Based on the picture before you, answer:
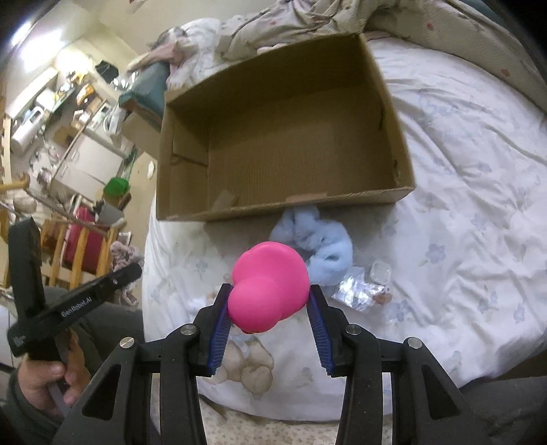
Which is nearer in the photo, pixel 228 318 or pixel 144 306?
pixel 228 318

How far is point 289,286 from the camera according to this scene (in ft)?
0.347

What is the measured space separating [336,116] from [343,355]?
0.914 feet

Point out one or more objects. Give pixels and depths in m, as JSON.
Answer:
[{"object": "small plastic cup", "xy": [381, 272], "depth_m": 0.175}, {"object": "pink heart-shaped soft toy", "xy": [269, 291], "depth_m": 0.095}]

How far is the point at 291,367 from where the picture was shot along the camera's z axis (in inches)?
7.65

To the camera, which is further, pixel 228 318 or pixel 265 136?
pixel 265 136

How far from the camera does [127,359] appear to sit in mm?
53

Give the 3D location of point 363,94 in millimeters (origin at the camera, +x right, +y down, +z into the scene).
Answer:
(127, -197, 220)

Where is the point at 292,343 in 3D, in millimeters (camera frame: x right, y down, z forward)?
(22, 113, 205)

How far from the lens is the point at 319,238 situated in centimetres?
17.2

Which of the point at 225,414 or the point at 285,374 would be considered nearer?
the point at 285,374

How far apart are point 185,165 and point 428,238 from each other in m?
0.335

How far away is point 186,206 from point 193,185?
1.50 inches

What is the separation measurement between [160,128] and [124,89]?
32.9 centimetres

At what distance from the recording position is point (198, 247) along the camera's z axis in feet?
1.019

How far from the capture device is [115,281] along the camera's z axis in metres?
0.162

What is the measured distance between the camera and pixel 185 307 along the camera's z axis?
0.922 ft

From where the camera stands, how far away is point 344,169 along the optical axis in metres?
0.241
